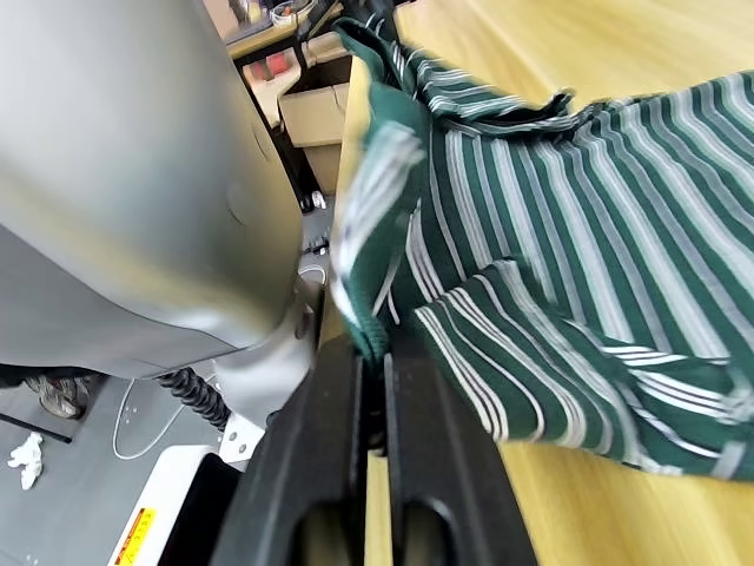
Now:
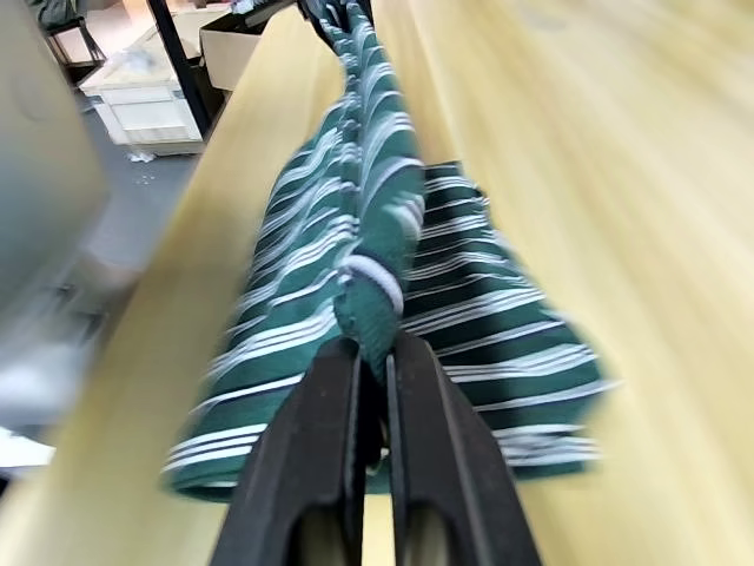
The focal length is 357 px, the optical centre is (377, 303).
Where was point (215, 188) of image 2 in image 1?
hidden
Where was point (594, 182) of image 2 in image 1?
[743, 108]
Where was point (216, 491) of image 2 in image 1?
hidden
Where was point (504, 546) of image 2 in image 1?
on the gripper
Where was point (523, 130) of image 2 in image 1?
[643, 80]
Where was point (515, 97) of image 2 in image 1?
[621, 55]
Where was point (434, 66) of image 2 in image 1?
[523, 54]
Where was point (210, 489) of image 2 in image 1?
hidden
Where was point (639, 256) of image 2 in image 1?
out of view
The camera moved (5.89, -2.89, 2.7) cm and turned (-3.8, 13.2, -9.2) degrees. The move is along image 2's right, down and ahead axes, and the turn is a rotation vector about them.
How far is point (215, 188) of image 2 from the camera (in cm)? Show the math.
Match in image 1: hidden, so can't triangulate
Depth ≈ 29.4 cm
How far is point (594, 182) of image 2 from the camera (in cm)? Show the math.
Match in image 1: (743, 108)
Lens distortion: too large to triangulate
Depth ≈ 27.6 cm
